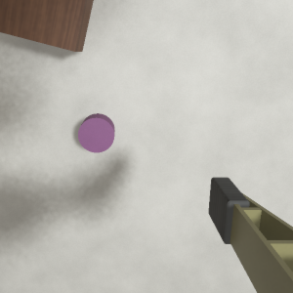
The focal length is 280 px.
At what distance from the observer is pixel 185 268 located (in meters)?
0.270

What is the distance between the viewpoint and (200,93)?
217mm

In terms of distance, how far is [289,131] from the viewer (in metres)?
0.234

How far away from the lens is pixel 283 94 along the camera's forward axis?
223mm

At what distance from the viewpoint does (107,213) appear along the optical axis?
245 millimetres

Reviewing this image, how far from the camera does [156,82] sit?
8.31 inches

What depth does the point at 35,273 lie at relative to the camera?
0.260 m

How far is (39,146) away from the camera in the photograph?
0.220 meters

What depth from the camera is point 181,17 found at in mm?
197

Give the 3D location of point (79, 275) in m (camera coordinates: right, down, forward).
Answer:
(-0.062, 0.115, 0.264)
